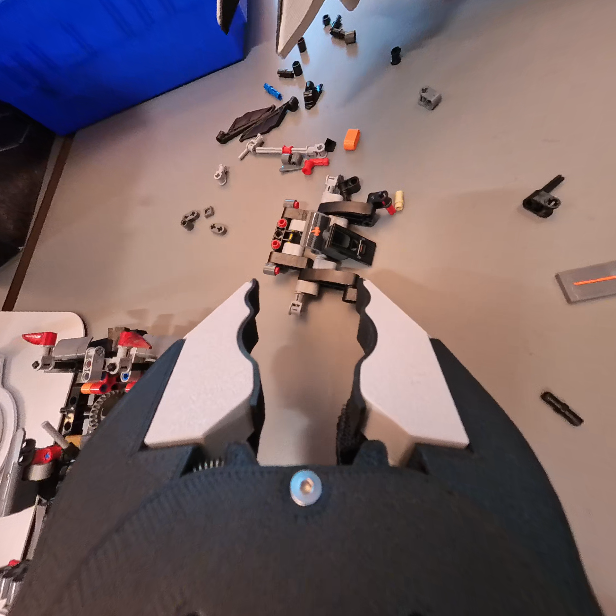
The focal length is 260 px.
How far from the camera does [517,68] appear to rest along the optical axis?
17.3 centimetres

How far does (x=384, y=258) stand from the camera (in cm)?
16.8

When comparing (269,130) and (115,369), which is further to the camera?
(269,130)

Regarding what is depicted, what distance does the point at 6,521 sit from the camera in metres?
0.198

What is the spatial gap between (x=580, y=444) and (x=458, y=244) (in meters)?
0.113

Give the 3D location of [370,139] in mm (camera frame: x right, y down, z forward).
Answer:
(47, -127, 194)

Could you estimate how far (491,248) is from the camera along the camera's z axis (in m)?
0.150

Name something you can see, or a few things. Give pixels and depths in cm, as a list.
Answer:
- black pin (561, 408): 11.9 cm
- grey table (466, 333): 14.3 cm

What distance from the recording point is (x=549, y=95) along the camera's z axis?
0.532 feet

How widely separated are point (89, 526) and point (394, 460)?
0.065m

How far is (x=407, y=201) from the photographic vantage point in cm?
17.3

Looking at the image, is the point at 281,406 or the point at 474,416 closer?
the point at 474,416

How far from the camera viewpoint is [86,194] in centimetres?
28.5

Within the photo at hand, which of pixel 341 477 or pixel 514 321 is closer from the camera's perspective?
pixel 341 477

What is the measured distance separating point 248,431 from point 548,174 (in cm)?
20.9

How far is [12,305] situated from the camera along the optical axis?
27.3 cm

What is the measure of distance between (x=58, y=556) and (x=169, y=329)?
0.575ft

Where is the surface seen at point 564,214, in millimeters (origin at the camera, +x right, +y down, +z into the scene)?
(142, -52, 143)
